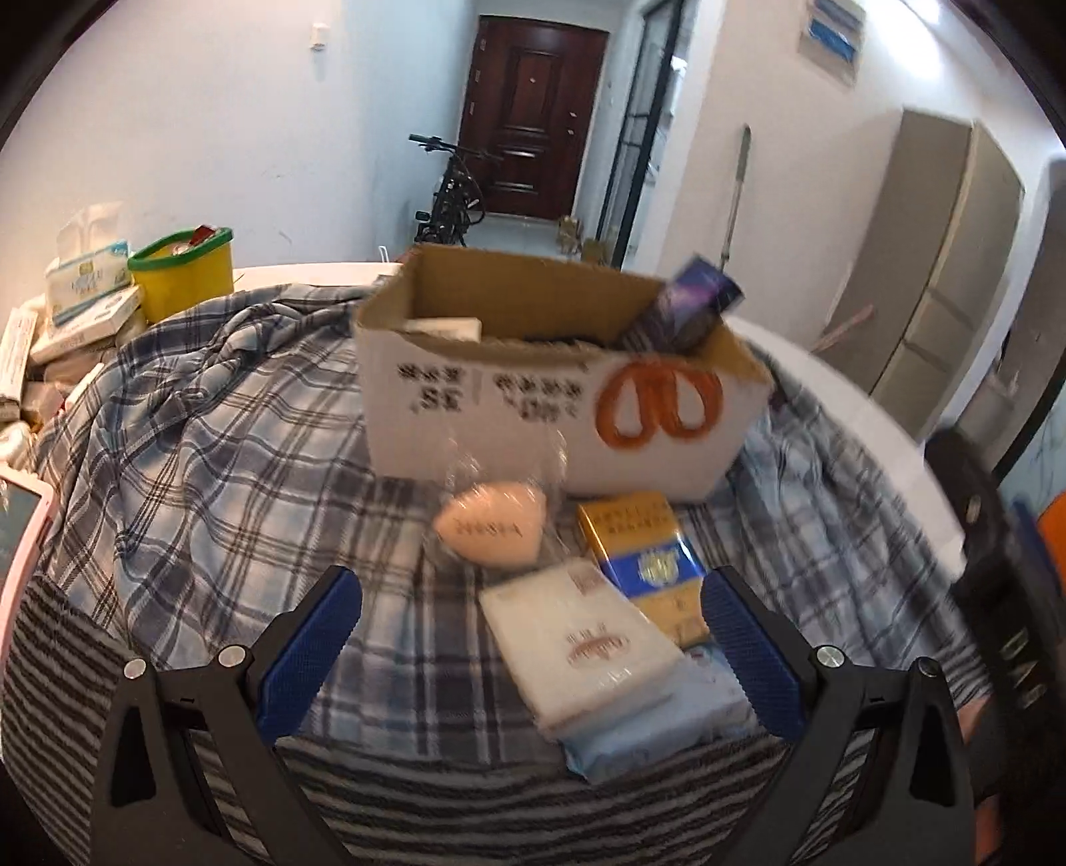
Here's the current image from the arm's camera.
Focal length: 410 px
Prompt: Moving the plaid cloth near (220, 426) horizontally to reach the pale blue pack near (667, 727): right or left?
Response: right

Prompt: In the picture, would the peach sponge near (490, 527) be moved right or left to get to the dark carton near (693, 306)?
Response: right

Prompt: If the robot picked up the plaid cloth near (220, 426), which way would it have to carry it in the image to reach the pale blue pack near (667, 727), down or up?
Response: down

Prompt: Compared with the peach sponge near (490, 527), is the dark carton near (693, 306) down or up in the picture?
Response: up

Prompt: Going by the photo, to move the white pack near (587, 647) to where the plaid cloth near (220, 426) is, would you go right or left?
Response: left

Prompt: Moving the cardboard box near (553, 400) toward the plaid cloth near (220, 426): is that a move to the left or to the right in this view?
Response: left

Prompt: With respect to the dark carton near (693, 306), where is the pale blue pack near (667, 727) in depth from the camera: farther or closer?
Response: closer

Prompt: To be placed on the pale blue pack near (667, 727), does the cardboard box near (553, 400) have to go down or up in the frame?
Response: down

